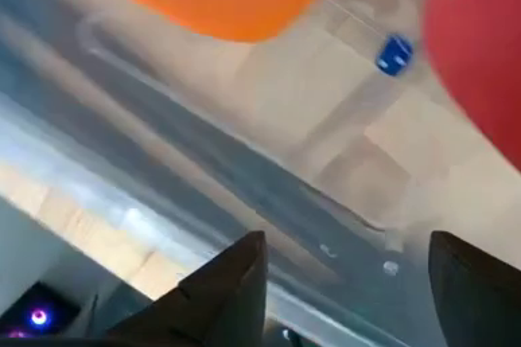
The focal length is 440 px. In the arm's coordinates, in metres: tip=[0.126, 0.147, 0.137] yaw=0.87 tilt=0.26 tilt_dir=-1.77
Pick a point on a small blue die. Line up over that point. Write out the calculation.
Small blue die: pixel (396, 54)
Going straight down, the gripper lands at: (382, 93)
Gap right in the picture ≈ 0.006 m
Gap up in the picture ≈ 0.021 m
Picture right, in the arm's axes = (cos(yaw), sin(yaw)) = (cos(0.87), sin(0.87)) = (0.645, 0.764)
Picture up, in the arm's axes = (-sin(yaw), cos(yaw)) = (-0.764, 0.645)
Move = gap right · picture right + gap up · picture up = 0.006 · (0.645, 0.764) + 0.021 · (-0.764, 0.645) = (-0.012, 0.018) m
New position = tip + move = (0.126, 0.147) + (-0.012, 0.018) = (0.114, 0.165) m
Distance to move = √((-0.012)² + 0.018²) = 0.022 m
Lined up to begin with (within 0.02 m)? 0.022 ≥ 0.02, so no
